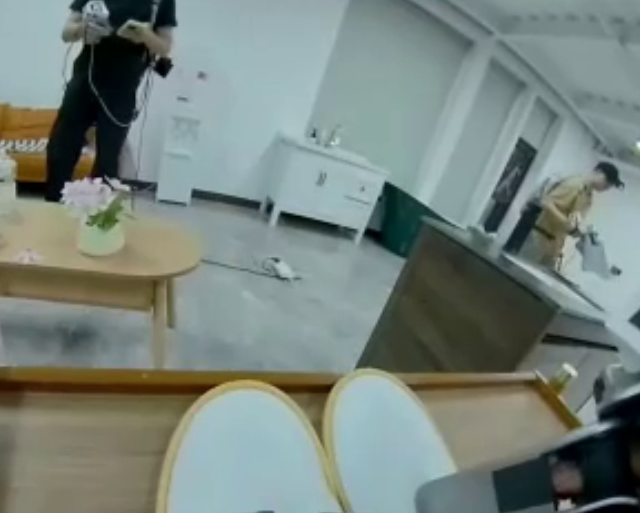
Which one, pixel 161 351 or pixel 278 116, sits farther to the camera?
pixel 278 116

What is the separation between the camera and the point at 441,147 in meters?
3.846

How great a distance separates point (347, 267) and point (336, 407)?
2464 mm

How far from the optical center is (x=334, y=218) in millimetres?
3275

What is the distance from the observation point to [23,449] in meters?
0.126

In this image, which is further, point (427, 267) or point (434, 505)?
point (427, 267)

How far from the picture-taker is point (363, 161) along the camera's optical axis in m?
3.275

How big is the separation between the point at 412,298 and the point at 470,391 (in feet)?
2.094

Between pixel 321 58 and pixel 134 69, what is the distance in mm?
2002

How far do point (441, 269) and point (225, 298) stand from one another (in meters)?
1.099

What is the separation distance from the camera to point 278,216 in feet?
10.998

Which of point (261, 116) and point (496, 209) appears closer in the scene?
point (261, 116)

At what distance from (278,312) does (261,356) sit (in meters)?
0.398

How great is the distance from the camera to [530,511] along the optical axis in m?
0.100

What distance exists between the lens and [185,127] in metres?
2.630

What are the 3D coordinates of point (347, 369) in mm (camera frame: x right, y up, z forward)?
(127, -488, 1411)

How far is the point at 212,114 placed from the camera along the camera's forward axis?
2898mm

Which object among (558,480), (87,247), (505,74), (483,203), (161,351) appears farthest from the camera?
(483,203)

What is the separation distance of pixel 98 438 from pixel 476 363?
77.3 centimetres

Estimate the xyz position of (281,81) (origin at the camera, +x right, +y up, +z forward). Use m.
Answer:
(-0.320, 1.573, 2.993)

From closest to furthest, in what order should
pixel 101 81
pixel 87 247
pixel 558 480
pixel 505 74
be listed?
pixel 558 480 → pixel 87 247 → pixel 101 81 → pixel 505 74

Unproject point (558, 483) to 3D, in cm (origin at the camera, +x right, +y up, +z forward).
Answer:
(10.0, -8.3, 10.0)

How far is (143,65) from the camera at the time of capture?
4.912ft
